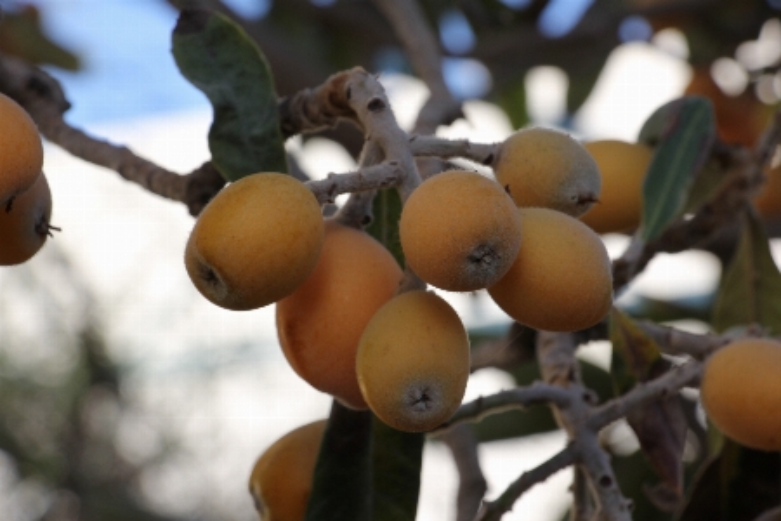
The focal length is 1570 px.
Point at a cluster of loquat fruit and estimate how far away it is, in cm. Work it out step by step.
Location: (436, 247)
Edges: (214, 303), (599, 244)
Span in the image = sqrt((599 - 214)^2 + (303 - 244)^2) = 389 px
Real span: about 10.0 cm
Depth = focal length * real span / span in the image = 1570 * 10.0 / 389 = 40.4 cm
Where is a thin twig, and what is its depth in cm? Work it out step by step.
Location: (509, 402)
Edges: (439, 426), (564, 389)
Span in the image = sqrt((564 - 439)^2 + (426 - 389)^2) = 130 px
Real span: about 4.3 cm
Depth = focal length * real span / span in the image = 1570 * 4.3 / 130 = 51.9 cm
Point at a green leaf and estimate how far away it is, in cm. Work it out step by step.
Location: (231, 92)
Edges: (198, 9), (262, 171)
Span in the image = sqrt((262 - 198)^2 + (171 - 9)^2) = 174 px
Real span: about 5.5 cm
Depth = focal length * real span / span in the image = 1570 * 5.5 / 174 = 49.6 cm
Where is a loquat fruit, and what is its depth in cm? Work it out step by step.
Location: (335, 309)
Edges: (313, 386), (360, 231)
Span in the image = sqrt((360 - 313)^2 + (386 - 231)^2) = 162 px
Real span: about 4.4 cm
Depth = focal length * real span / span in the image = 1570 * 4.4 / 162 = 42.6 cm
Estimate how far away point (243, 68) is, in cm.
50.2
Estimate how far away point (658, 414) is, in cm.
52.6
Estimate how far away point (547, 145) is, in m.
0.440
